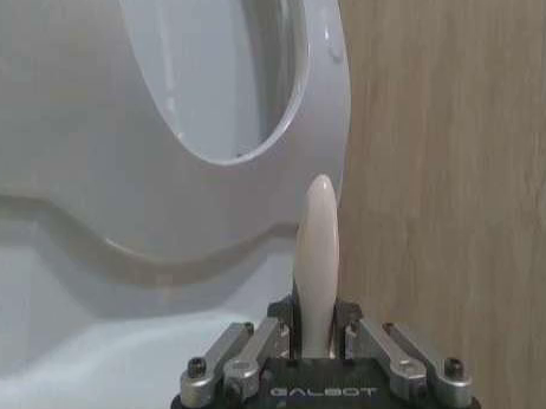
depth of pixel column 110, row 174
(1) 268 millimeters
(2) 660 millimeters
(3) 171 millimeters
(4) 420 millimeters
(1)
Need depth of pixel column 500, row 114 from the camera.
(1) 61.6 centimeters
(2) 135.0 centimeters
(1)
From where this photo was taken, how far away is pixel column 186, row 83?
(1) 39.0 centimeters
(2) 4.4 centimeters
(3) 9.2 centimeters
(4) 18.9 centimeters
(1)
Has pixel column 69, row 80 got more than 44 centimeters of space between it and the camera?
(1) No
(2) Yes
(1)
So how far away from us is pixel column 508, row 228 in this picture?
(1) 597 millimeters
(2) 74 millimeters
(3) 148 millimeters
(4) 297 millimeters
(1)
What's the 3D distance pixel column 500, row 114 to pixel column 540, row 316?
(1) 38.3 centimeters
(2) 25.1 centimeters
(2)
